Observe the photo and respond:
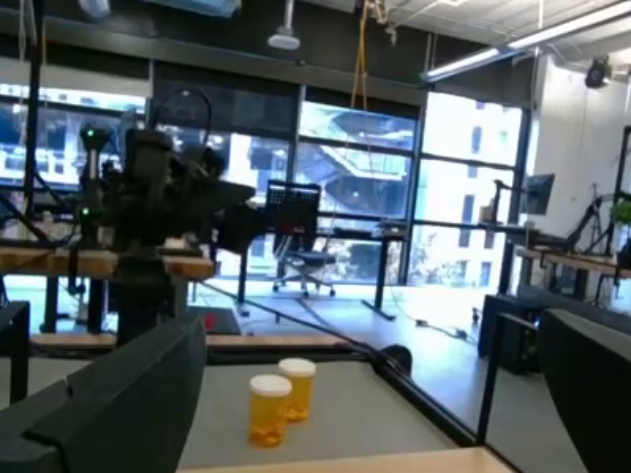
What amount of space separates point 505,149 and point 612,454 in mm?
4875

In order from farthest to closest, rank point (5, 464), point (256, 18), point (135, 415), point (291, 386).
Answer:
point (256, 18) > point (291, 386) > point (135, 415) > point (5, 464)

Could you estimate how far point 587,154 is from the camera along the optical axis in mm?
4324

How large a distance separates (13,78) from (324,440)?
365.7cm

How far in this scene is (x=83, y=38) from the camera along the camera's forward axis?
405.1cm

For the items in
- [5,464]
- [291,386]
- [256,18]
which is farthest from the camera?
[256,18]

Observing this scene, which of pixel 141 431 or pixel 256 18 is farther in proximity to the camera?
pixel 256 18

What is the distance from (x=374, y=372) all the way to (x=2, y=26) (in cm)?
364.9

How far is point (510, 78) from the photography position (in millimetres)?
4563

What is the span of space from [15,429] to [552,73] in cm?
496.4

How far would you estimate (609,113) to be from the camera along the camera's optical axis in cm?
430.2

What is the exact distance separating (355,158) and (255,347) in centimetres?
375.8

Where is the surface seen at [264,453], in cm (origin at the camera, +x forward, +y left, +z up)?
(50.9, 5.0, -21.8)

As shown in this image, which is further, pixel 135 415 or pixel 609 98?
pixel 609 98

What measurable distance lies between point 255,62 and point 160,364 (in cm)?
444.7

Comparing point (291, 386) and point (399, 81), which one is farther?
point (399, 81)

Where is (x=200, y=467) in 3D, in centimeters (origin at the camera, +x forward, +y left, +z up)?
(47.1, 10.6, -21.4)

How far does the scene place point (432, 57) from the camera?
4.513 m

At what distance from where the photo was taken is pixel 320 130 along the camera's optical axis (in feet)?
14.414

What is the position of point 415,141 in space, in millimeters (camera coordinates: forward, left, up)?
(4507, -880, 830)

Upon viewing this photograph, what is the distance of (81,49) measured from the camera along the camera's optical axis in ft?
13.262

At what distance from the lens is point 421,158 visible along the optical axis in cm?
451.4

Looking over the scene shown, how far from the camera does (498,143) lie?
4581mm
